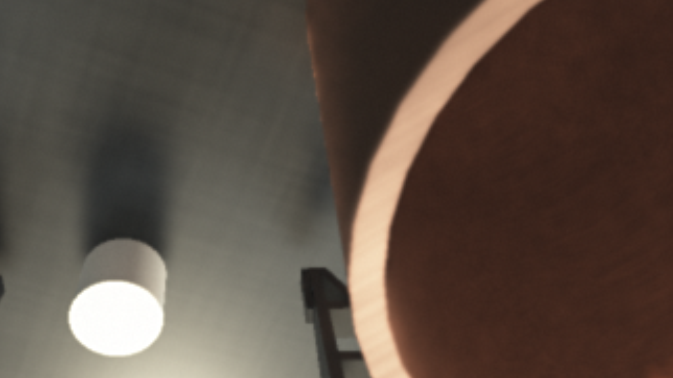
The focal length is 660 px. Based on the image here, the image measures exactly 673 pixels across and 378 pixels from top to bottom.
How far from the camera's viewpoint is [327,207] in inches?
6.52

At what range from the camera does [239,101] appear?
0.148 metres

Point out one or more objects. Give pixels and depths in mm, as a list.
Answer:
- cup [634,159]: 110 mm
- cap [120,297]: 145 mm

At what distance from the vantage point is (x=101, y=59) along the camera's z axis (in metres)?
0.137

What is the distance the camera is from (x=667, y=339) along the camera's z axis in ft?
0.300
